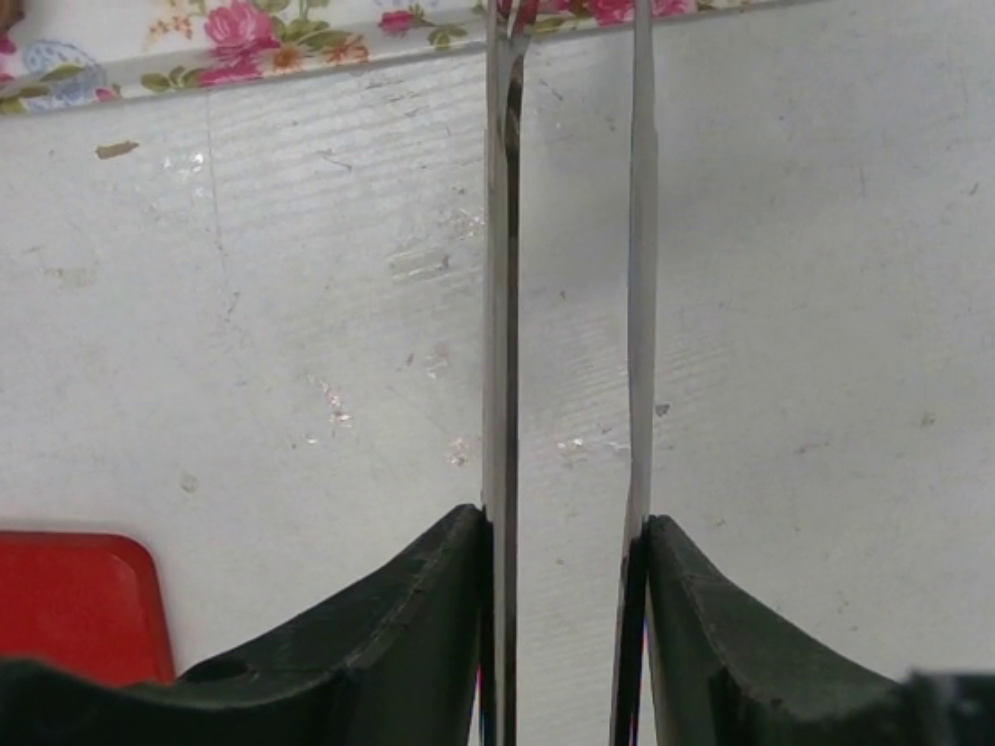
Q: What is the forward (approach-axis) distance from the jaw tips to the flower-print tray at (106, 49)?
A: about 137 millimeters
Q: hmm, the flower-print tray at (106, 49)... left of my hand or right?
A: left
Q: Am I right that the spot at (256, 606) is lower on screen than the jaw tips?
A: yes
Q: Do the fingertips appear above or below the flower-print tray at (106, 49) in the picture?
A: below
